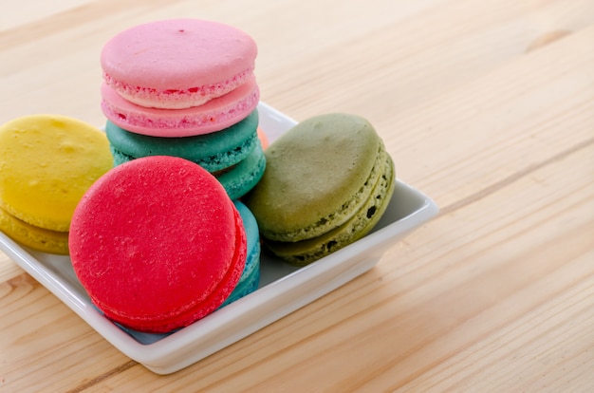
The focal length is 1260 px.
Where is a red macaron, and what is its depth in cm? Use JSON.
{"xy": [157, 243], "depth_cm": 33.0}
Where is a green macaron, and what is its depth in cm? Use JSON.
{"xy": [322, 187], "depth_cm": 36.1}
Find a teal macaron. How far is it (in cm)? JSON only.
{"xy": [202, 150], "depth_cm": 35.5}
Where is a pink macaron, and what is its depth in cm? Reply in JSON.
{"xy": [182, 117], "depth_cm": 34.8}
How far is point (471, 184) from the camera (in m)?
0.417
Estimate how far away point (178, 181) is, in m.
0.337
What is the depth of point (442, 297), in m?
0.369
